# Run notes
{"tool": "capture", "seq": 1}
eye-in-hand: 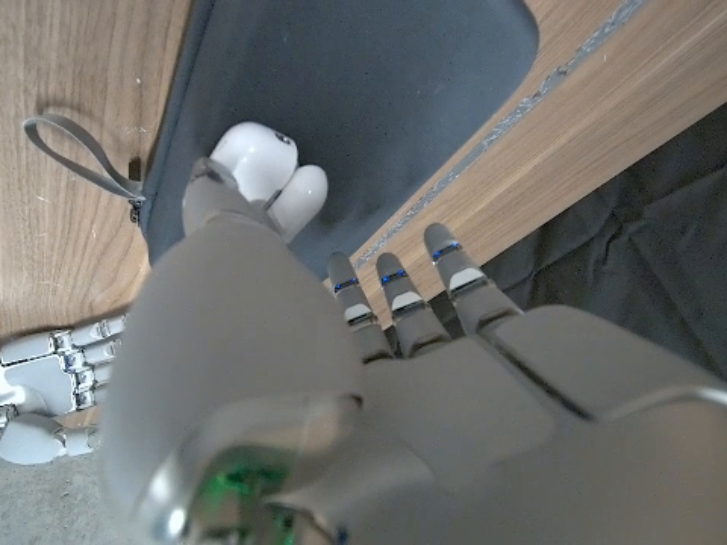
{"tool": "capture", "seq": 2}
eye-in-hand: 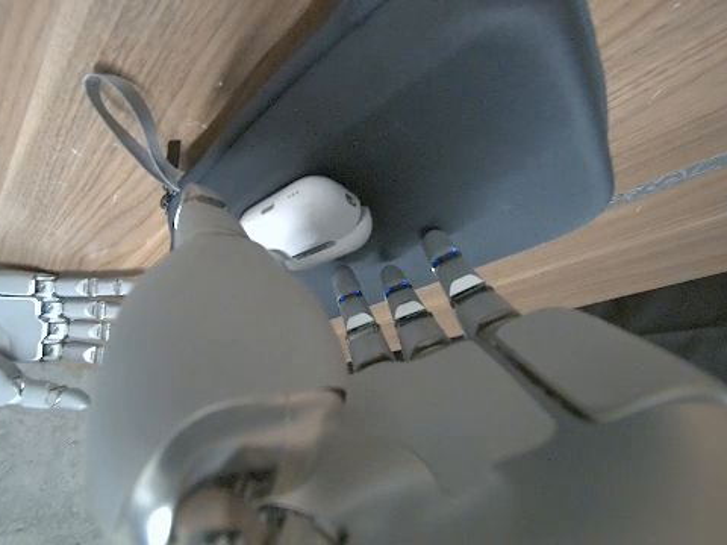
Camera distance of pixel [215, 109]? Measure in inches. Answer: 6.8 inches
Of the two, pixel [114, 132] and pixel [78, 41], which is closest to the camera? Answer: Pixel [78, 41]
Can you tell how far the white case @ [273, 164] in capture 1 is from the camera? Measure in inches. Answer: 5.6 inches
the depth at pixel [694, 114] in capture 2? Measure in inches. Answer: 8.8 inches
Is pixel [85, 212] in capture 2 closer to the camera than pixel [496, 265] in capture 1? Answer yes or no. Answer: Yes
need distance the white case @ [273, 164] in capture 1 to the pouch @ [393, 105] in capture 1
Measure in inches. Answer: 2.6 inches
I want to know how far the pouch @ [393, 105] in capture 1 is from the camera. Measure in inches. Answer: 6.7 inches
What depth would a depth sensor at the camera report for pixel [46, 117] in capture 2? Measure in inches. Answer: 6.3 inches
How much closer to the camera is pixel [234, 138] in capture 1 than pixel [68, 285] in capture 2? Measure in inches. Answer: 6.1 inches
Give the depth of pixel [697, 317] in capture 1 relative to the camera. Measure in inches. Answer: 17.6 inches
